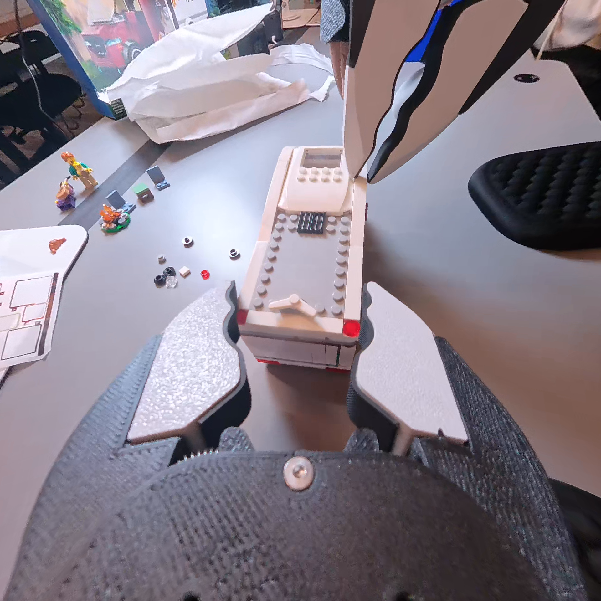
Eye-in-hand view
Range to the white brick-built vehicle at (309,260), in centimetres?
approximately 14.3 centimetres
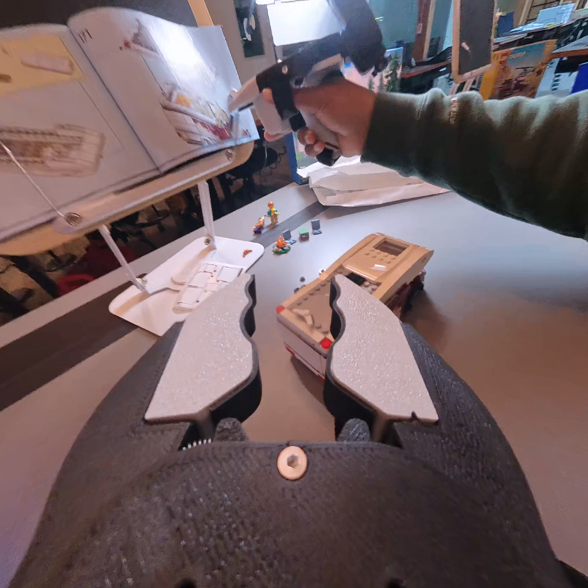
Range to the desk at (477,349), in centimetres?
approximately 24.3 centimetres
